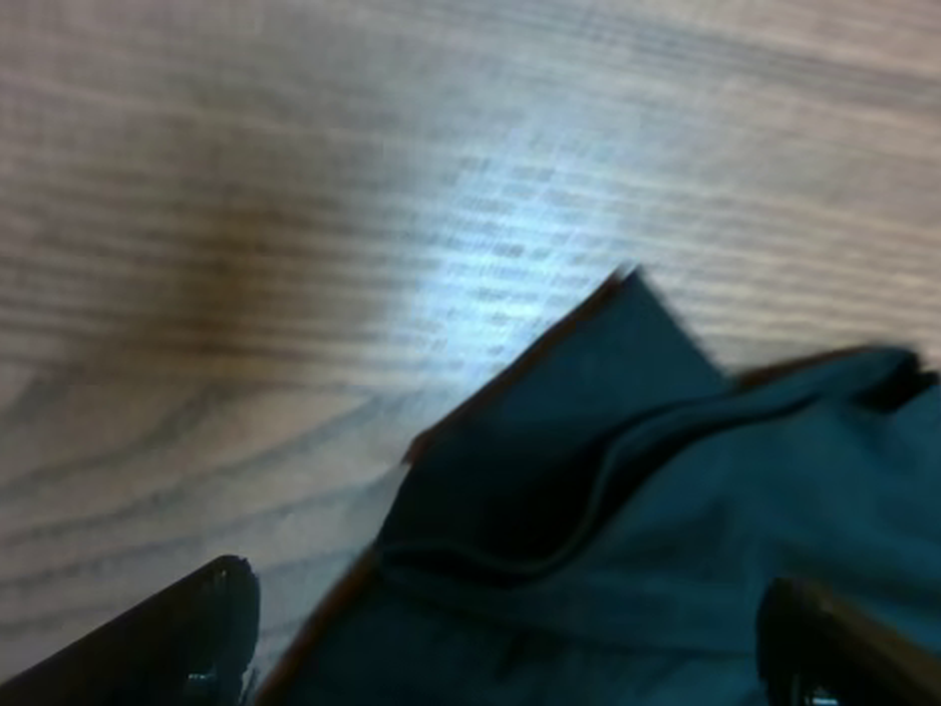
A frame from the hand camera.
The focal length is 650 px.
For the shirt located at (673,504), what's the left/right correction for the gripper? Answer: 1.6 in right
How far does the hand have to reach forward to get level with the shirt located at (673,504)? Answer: about 2.3 in
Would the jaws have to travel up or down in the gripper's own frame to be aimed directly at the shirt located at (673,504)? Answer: down
